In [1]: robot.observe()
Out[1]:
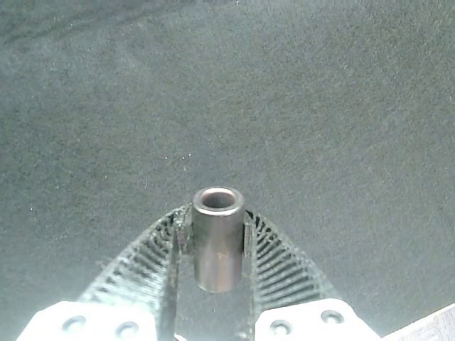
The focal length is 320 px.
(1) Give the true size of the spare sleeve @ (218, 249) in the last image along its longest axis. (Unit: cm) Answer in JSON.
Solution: {"value_cm": 4.2}
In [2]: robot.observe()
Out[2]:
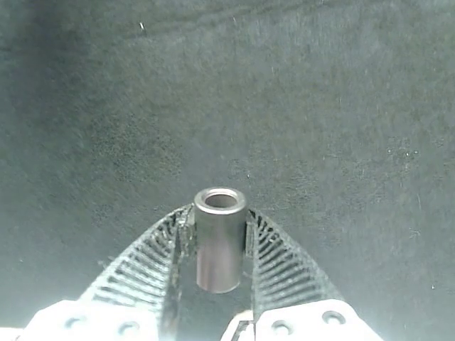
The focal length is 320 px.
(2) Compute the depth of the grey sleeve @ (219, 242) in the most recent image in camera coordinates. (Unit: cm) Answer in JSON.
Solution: {"value_cm": 12.1}
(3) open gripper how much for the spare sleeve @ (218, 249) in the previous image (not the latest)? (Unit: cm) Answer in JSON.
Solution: {"value_cm": 2.0}
